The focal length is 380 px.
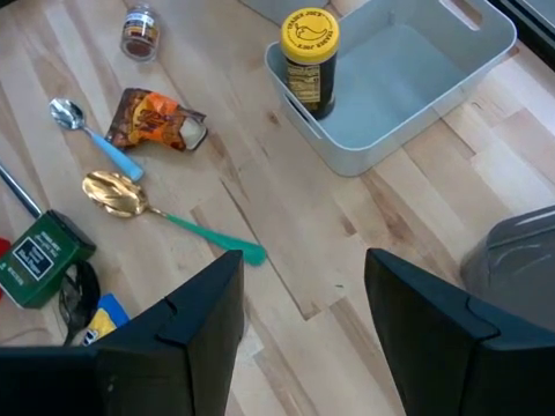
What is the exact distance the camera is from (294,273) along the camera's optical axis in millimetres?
361

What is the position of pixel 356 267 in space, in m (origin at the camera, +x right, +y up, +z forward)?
(0.075, -0.056, 0.356)

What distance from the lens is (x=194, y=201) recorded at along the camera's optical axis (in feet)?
1.294

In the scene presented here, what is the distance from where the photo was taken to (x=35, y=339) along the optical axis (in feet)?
1.207

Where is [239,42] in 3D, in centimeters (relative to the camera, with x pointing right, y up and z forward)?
(-4.5, 20.0, 45.2)

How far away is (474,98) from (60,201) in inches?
18.12

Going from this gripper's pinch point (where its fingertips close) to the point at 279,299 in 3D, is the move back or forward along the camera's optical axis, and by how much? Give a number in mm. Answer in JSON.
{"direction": "forward", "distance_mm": 246}

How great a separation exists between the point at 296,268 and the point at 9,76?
1.441 feet

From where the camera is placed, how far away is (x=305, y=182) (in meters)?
0.388

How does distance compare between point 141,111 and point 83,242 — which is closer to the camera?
point 83,242

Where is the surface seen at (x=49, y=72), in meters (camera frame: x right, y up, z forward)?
(-0.288, 0.171, 0.470)

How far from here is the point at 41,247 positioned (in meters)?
0.365

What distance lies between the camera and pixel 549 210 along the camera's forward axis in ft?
0.896

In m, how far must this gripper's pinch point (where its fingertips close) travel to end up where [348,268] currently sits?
0.257

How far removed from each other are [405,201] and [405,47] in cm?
18.1

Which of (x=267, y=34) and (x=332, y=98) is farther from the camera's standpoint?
(x=267, y=34)

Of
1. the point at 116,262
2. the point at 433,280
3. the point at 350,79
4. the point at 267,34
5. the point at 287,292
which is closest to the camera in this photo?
the point at 433,280

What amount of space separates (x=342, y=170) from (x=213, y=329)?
0.308 meters

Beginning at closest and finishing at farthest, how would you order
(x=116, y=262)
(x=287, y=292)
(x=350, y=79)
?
1. (x=287, y=292)
2. (x=116, y=262)
3. (x=350, y=79)

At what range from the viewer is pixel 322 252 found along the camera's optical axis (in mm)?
365

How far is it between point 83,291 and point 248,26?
351 mm

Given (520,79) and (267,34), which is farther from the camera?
(267,34)

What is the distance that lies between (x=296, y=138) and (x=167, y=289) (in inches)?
8.05

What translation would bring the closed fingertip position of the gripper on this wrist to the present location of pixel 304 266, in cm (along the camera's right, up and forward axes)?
(1.6, -3.8, 25.3)

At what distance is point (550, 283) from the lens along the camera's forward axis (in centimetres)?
33.1

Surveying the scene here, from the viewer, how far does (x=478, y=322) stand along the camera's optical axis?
0.210 feet

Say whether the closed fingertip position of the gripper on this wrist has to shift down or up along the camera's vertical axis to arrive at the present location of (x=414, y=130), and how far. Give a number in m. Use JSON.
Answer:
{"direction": "up", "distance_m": 0.091}
